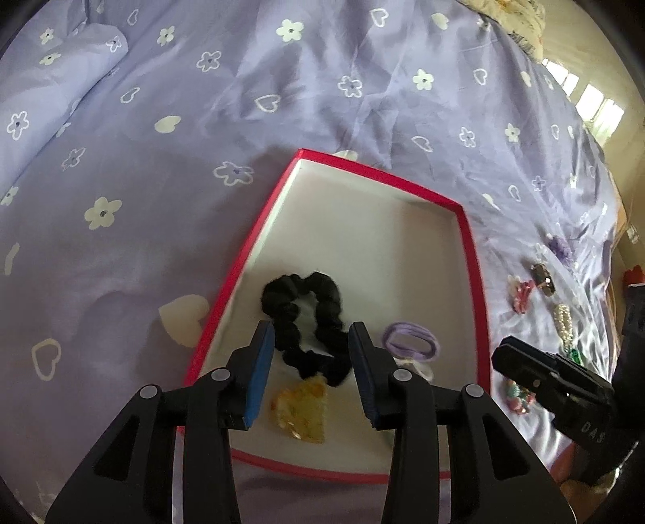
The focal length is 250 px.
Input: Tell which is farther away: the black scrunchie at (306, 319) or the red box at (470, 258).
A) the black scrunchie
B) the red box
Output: B
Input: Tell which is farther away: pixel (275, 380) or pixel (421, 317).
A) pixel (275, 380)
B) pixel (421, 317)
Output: B
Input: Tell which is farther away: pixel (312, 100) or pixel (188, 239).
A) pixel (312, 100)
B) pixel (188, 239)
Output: A
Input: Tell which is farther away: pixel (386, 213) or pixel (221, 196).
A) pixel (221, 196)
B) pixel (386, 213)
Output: B
